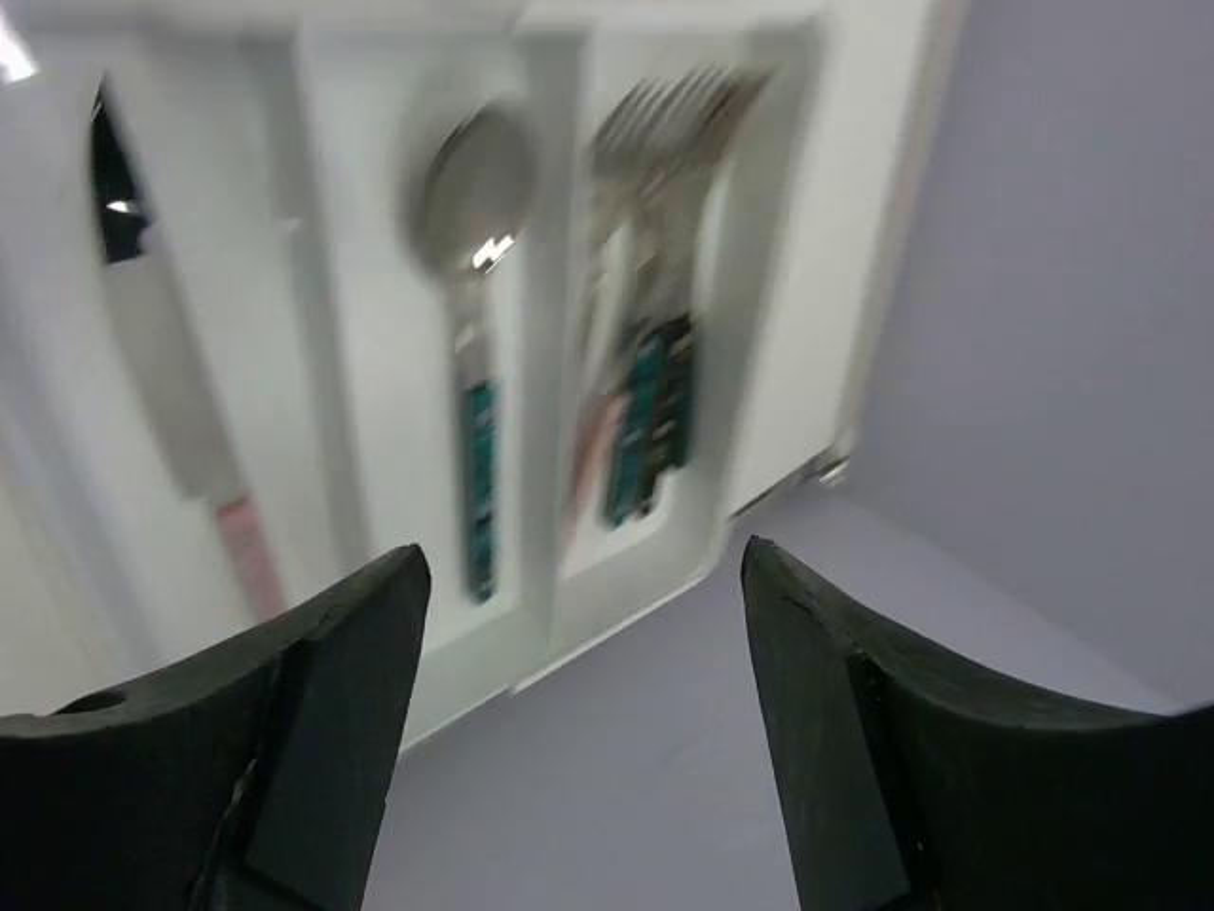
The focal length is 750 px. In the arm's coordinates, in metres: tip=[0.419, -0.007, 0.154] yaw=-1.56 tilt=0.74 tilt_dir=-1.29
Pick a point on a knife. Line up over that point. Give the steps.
Knife: at (148, 323)
Spot straight below the gripper: (320, 332)
Error right in the picture ≈ -0.041 m
Error up in the picture ≈ 0.018 m
Picture right, in the arm's axes = (cos(yaw), sin(yaw)) = (cos(-1.56), sin(-1.56)) = (0.011, -1.000)
Picture up, in the arm's axes = (-sin(yaw), cos(yaw)) = (1.000, 0.011)
Move = error right × picture right + error up × picture up = -0.041 × (0.011, -1.000) + 0.018 × (1.000, 0.011) = (0.018, 0.041) m
New position = tip + move = (0.419, -0.007) + (0.018, 0.041) = (0.437, 0.034) m
Distance to move = √(0.018² + 0.041²) = 0.045 m
Lined up before the move (within 0.02 m)? 0.045 ≥ 0.02, so no
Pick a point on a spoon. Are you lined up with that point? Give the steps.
Spoon: at (478, 188)
Spot straight below the gripper: (320, 332)
Error right in the picture ≈ 0.052 m
Error up in the picture ≈ 0.031 m
Picture right, in the arm's axes = (cos(yaw), sin(yaw)) = (cos(-1.56), sin(-1.56)) = (0.011, -1.000)
Picture up, in the arm's axes = (-sin(yaw), cos(yaw)) = (1.000, 0.011)
Move = error right × picture right + error up × picture up = 0.052 × (0.011, -1.000) + 0.031 × (1.000, 0.011) = (0.032, -0.052) m
New position = tip + move = (0.419, -0.007) + (0.032, -0.052) = (0.451, -0.059) m
Distance to move = √(0.032² + (-0.052)²) = 0.061 m
Lined up (within 0.02 m)? 0.061 ≥ 0.02, so no
